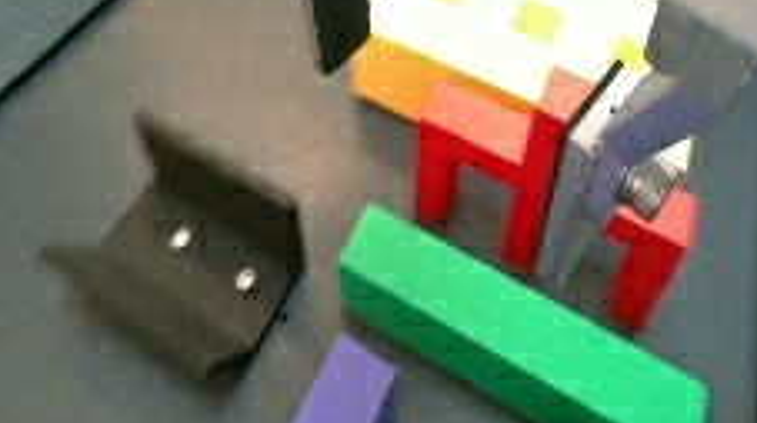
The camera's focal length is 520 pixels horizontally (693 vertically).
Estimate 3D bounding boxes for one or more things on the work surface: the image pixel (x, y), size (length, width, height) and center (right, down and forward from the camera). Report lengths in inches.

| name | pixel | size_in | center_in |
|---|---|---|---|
| black metal bracket | [205, 261] | [4.6, 3.4, 1.9] | [-4.6, 1.0, 12.2] |

